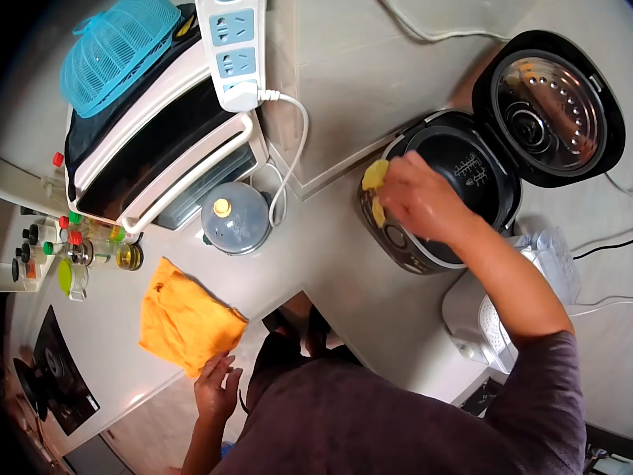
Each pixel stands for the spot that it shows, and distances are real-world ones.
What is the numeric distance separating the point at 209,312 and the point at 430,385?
1.993ft

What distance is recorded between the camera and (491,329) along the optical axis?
37.5 centimetres

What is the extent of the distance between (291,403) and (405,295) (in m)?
0.367

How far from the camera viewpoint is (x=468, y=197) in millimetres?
641

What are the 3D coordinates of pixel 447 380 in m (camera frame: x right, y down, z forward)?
(0.358, 0.401, 0.521)

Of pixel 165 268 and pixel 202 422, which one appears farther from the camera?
pixel 165 268

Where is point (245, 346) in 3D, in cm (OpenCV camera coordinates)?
(-42.4, 62.1, 127.4)

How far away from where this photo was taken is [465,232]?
27.3cm

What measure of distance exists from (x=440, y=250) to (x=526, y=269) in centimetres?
15.3

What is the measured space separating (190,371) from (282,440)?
39.6 centimetres

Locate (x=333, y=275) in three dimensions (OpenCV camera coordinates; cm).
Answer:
(3.9, 8.9, 56.7)

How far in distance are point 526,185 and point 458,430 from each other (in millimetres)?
635

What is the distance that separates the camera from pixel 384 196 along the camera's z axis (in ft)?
1.163

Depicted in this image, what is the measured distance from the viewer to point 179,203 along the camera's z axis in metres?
0.496

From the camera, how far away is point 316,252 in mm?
572

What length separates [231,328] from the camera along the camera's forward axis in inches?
19.64

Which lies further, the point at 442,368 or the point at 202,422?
the point at 442,368

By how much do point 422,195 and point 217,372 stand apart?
45.5 cm

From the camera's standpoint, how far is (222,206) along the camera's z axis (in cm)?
39.6

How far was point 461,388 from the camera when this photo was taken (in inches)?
20.32

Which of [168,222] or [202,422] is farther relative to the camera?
[168,222]
